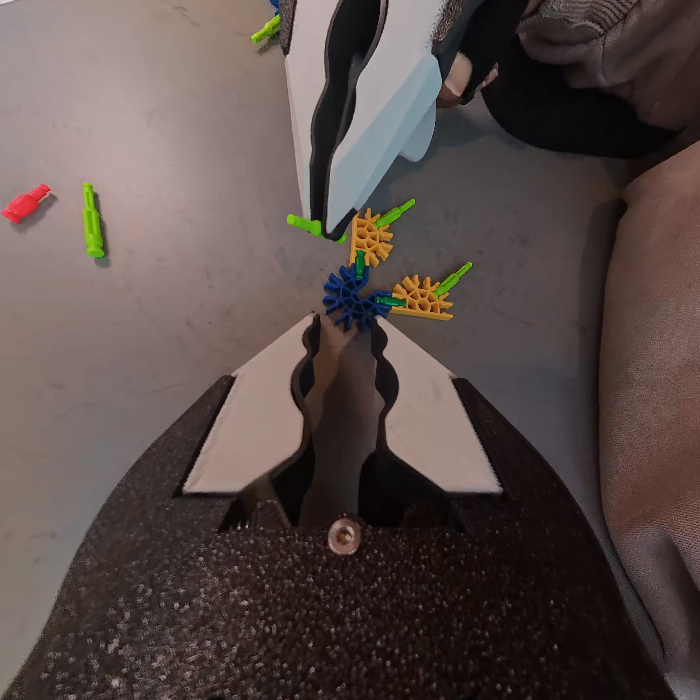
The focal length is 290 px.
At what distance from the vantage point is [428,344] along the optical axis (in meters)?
0.169

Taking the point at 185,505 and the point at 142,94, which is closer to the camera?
the point at 185,505

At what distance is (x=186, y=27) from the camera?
0.179m

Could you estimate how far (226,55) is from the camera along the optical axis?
0.181 m

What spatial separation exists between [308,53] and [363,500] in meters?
0.187

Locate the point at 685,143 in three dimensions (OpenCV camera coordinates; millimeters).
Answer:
(297, -182, 260)

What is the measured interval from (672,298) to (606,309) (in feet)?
0.112

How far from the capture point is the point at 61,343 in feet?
0.414

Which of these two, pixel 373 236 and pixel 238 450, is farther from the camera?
pixel 373 236

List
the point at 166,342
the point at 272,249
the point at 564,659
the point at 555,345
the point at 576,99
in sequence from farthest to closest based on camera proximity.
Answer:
the point at 576,99 > the point at 555,345 > the point at 272,249 > the point at 166,342 > the point at 564,659

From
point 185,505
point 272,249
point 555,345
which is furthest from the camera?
point 555,345

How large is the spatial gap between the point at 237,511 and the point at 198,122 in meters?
0.203

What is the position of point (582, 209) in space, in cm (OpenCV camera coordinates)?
(18.0, -10.9, 22.7)

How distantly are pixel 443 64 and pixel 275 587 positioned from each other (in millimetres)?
148

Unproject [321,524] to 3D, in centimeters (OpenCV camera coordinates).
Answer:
(-1.3, 7.9, 13.4)

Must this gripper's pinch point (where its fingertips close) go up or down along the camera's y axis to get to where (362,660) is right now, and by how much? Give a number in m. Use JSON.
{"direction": "down", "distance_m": 0.056}

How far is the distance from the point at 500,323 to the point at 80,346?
21.9 cm

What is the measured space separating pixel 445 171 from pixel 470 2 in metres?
0.121

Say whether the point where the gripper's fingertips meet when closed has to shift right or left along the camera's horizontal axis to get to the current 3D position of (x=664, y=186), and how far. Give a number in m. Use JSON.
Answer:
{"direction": "right", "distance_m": 0.207}

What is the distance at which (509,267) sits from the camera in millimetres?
196

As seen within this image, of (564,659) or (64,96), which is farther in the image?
(64,96)

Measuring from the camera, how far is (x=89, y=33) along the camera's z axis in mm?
162

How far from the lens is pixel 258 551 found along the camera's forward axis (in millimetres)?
50

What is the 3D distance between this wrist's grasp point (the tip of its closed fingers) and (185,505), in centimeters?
10.9

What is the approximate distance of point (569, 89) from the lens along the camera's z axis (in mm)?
240

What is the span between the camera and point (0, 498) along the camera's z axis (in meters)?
0.110

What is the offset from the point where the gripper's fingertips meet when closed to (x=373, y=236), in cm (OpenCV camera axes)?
(1.4, -5.2, 1.9)
